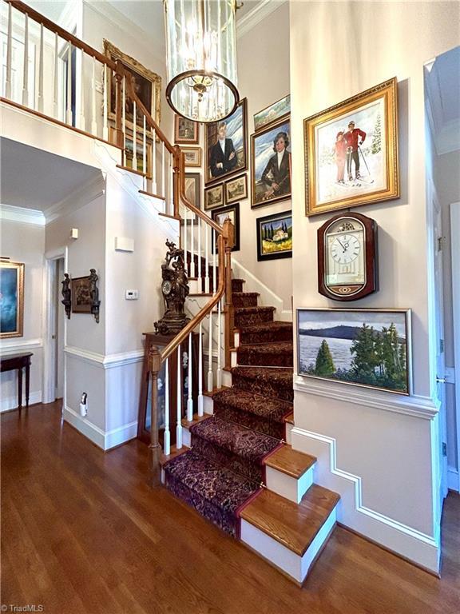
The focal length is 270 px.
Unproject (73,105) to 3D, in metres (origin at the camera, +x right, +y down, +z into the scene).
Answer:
(-2.22, -2.84, 3.82)

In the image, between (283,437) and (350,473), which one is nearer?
(350,473)

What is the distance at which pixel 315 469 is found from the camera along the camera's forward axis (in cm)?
183

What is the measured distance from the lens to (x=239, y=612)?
1258 millimetres

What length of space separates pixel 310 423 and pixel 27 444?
2.93 m

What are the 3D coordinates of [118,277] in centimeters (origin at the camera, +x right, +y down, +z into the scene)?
(-117, -31, 283)

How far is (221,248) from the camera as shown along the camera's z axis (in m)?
2.80

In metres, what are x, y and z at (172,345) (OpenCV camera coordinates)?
(-0.46, 0.32, 2.20)

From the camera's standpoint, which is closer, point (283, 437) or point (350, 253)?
point (350, 253)

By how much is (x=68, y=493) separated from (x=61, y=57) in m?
5.39

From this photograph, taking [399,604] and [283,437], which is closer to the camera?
[399,604]

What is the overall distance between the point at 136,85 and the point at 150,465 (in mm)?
5037

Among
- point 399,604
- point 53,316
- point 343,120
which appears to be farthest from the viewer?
point 53,316

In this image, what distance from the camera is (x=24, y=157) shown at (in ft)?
7.82

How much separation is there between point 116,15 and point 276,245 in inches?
161

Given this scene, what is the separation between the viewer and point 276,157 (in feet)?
11.7

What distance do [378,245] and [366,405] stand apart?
0.95 metres

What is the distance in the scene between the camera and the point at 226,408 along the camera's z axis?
2.38 meters

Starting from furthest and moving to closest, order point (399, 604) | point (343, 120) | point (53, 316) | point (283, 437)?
point (53, 316), point (283, 437), point (343, 120), point (399, 604)

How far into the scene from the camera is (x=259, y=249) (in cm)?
377

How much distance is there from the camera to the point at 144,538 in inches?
65.9

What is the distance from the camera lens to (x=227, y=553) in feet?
5.14

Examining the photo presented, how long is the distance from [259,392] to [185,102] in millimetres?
2210
